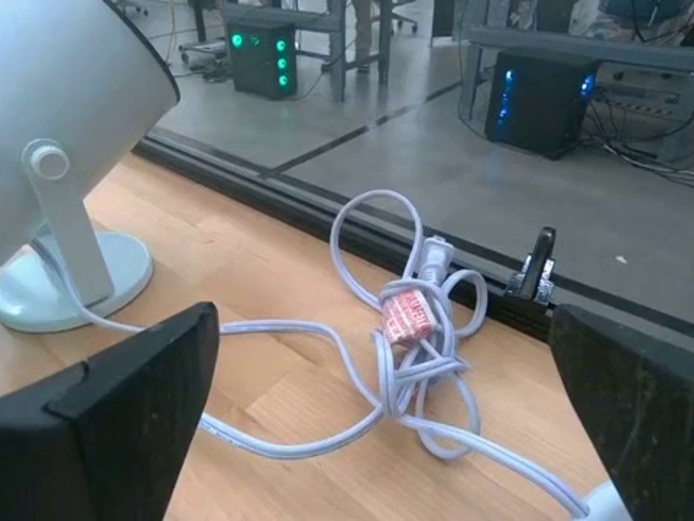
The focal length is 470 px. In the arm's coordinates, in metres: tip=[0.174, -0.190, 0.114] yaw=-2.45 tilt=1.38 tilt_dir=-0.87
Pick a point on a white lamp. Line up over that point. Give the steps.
White lamp: pixel (39, 87)
Spot straight below the gripper: below the image
Error right in the image ≈ -0.165 m
Error up in the image ≈ 0.165 m
Image right, in the arm's axes = (cos(yaw), sin(yaw)) = (cos(-2.45), sin(-2.45)) = (-0.770, -0.638)
Image up, in the arm's axes = (-sin(yaw), cos(yaw)) = (0.638, -0.770)
Move = error right · image right + error up · image up = -0.165 · (-0.770, -0.638) + 0.165 · (0.638, -0.770) = (0.232, -0.022) m
Goal = tip + move = (0.174, -0.190) + (0.232, -0.022) = (0.406, -0.212) m
Length of the move = √(0.232² + (-0.022)²) = 0.233 m
Lined up before the move (within 0.02 m)? 0.233 ≥ 0.02, so no
